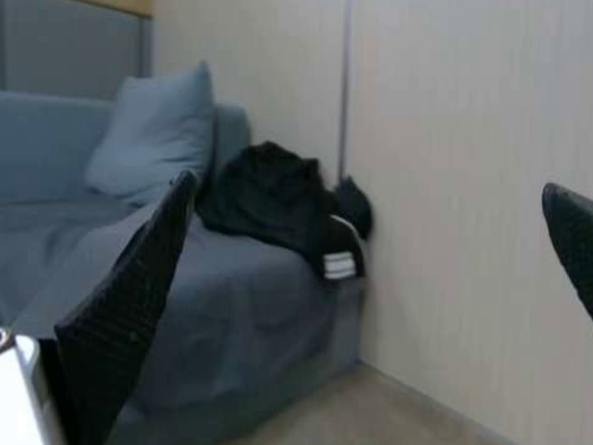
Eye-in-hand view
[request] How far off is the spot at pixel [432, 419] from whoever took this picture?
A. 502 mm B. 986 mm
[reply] B
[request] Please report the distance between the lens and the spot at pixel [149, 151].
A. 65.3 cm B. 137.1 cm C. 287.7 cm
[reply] B
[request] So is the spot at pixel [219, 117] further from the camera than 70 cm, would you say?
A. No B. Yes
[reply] B
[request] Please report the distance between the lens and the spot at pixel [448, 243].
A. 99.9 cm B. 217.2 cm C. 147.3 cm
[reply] A
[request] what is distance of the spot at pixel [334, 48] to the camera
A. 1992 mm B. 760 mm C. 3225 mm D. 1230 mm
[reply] D
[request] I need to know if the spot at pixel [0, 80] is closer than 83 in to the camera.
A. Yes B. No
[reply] A
